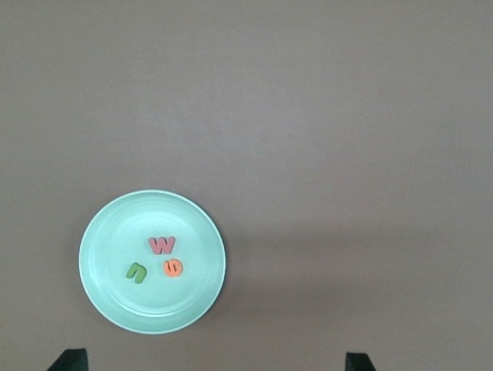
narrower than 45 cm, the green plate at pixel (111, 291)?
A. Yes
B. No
A. Yes
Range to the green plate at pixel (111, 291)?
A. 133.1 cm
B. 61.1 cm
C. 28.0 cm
B. 61.1 cm
